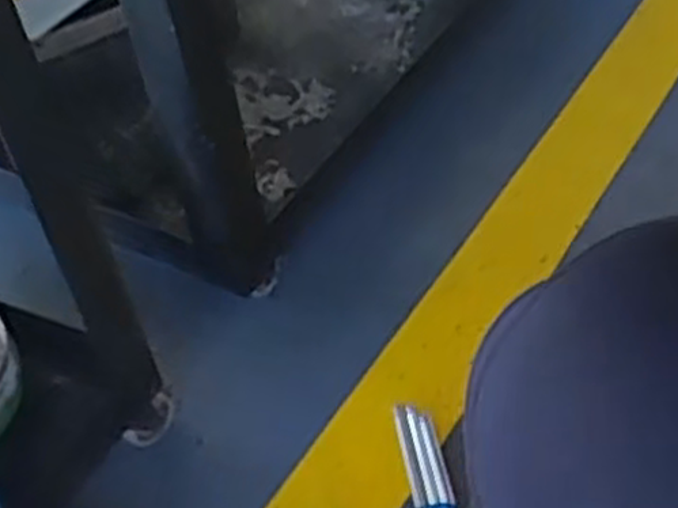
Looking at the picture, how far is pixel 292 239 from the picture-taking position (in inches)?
42.89

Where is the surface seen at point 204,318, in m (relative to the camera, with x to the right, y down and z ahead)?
(-0.134, 0.065, 1.070)

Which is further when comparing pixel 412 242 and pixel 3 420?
pixel 412 242

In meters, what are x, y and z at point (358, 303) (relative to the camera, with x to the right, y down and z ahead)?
(0.023, 0.055, 1.167)

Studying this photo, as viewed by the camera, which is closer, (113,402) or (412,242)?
(113,402)

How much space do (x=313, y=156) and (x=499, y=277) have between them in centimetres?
24.6

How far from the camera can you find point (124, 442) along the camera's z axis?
95.7 cm

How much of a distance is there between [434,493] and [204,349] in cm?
28.9

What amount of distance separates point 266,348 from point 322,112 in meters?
0.296

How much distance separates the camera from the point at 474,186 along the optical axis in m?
1.290

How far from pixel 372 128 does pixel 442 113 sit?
0.415ft

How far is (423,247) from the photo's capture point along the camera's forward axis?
1221mm

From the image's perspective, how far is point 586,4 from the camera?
152.9 centimetres

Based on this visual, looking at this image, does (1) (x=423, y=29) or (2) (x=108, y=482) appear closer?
(2) (x=108, y=482)

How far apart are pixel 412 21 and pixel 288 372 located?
1.656ft

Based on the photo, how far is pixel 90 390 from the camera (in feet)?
3.148

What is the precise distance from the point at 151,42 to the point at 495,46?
63.9cm

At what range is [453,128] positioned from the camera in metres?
1.275

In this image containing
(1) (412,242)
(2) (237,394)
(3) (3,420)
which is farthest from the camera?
(1) (412,242)

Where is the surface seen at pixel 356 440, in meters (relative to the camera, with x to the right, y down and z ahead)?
(0.018, 0.171, 0.966)

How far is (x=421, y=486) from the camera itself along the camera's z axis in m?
0.899

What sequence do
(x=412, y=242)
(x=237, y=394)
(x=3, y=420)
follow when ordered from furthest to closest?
1. (x=412, y=242)
2. (x=237, y=394)
3. (x=3, y=420)

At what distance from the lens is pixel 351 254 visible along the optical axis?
1.168 meters
